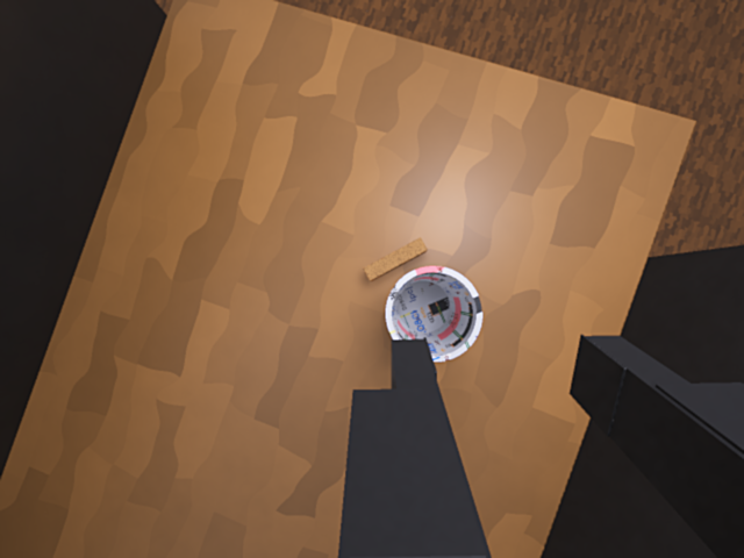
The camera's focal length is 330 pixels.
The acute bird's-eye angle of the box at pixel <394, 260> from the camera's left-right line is 28 deg.
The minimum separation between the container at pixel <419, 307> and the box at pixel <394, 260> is 18 mm.
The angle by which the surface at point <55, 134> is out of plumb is 0 deg.
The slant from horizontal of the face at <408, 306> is 0 deg.
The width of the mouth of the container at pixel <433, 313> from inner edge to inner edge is 64 mm.
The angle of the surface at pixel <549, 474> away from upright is 90 deg.
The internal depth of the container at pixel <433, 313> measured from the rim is 105 mm.
